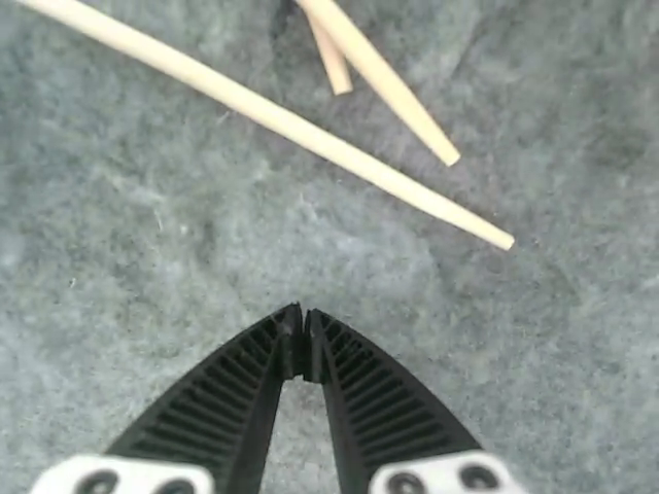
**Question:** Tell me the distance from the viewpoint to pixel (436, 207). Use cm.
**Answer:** 12.7 centimeters

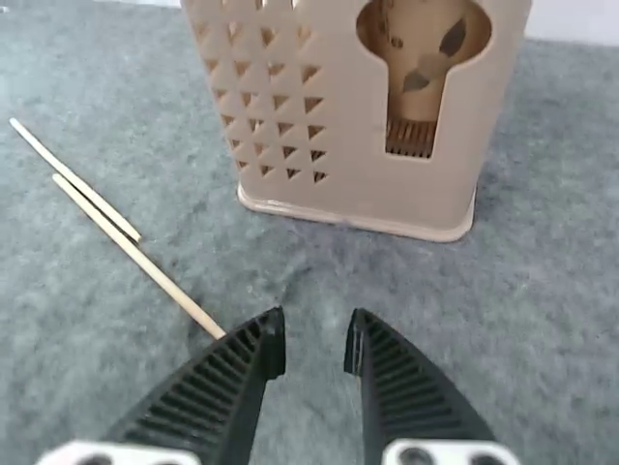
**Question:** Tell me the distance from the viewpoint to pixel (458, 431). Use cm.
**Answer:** 8.1 centimeters

